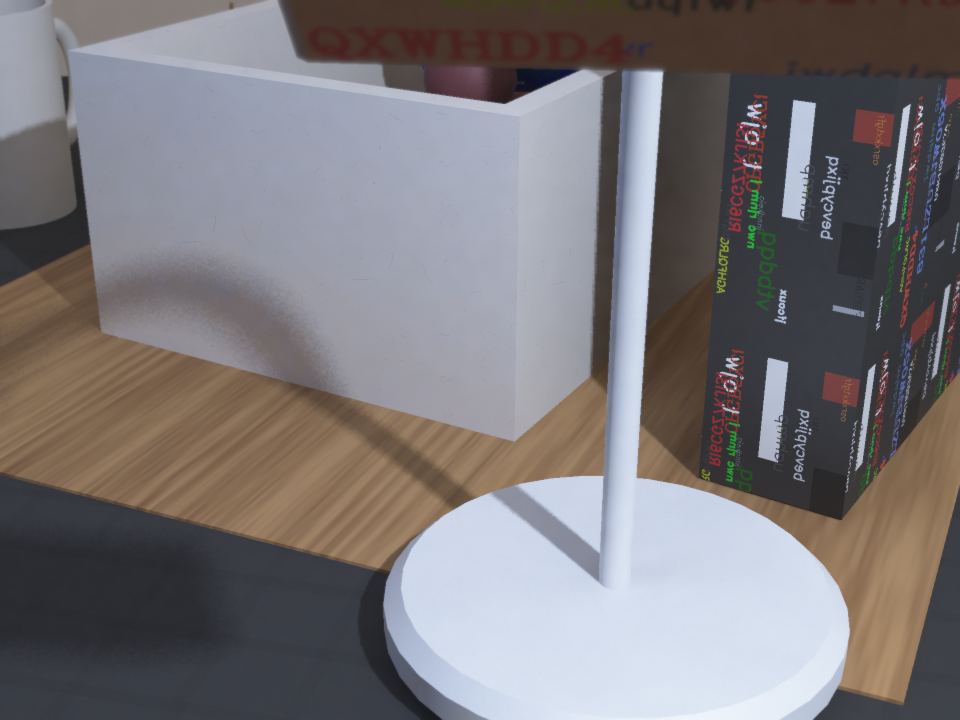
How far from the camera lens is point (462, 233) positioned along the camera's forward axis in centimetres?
48.2

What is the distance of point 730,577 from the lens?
391 mm

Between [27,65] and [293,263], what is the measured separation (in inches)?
10.01

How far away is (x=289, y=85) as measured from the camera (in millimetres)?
496

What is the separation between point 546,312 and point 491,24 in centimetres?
34.9

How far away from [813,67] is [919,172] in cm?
29.3

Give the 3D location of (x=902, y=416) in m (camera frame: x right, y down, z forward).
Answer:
(0.150, 0.020, 0.492)

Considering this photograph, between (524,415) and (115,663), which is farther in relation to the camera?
(524,415)

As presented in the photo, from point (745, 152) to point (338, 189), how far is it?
6.00 inches

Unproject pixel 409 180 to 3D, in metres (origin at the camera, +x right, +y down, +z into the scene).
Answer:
(-0.025, -0.063, 0.485)

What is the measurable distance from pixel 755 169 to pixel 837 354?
6.3cm

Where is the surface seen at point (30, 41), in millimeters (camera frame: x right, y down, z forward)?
(-224, -159, 691)

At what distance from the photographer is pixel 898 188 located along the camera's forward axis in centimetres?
41.9

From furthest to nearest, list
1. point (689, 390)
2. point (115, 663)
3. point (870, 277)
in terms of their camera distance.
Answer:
point (689, 390) → point (870, 277) → point (115, 663)

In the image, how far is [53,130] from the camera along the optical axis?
0.717 meters

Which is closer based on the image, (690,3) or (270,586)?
(690,3)

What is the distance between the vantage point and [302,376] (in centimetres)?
54.4

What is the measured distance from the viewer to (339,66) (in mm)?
685

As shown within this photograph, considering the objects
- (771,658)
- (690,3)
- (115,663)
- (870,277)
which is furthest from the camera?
(870,277)

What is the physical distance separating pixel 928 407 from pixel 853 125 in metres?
0.159

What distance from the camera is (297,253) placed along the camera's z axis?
0.522 m

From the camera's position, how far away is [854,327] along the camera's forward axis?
42.7 cm
